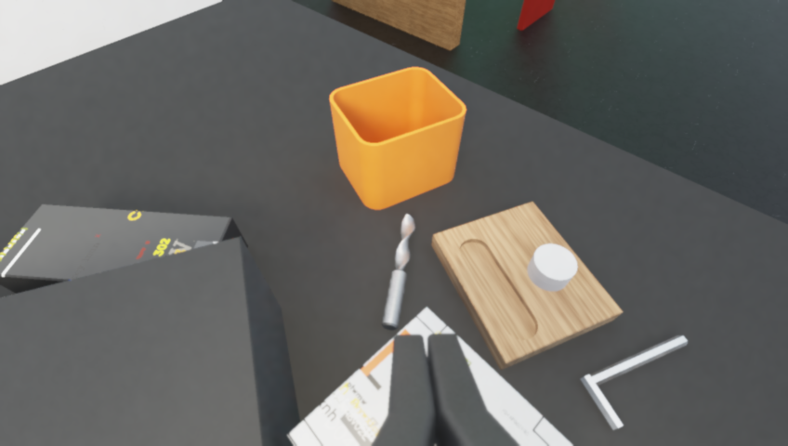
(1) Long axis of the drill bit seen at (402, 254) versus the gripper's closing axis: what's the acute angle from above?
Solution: 79 deg
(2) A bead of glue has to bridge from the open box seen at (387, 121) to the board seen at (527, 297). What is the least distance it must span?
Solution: 3.8 cm
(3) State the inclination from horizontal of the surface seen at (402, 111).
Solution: 90 deg
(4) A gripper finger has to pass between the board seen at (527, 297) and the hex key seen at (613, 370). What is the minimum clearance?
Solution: 1.7 cm
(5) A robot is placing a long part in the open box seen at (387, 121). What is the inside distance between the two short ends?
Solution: 6.4 cm
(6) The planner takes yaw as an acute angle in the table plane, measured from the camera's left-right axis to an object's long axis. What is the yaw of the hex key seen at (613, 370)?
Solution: 21 deg
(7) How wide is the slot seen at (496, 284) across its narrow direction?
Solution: 1.7 cm
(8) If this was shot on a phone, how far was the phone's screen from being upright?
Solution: 53 deg
